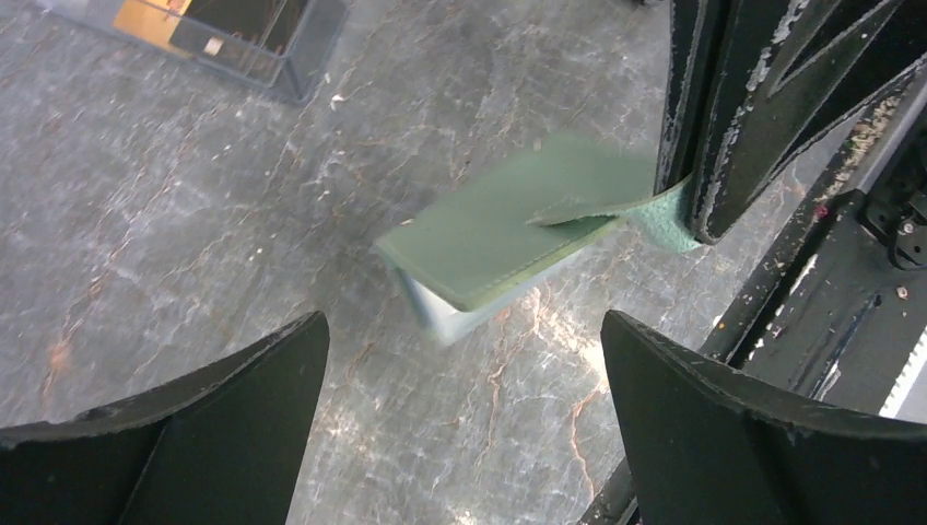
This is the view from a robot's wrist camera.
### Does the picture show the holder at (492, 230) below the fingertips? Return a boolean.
False

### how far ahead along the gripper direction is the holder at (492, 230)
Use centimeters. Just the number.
3.3

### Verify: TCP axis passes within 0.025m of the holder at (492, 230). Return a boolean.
True

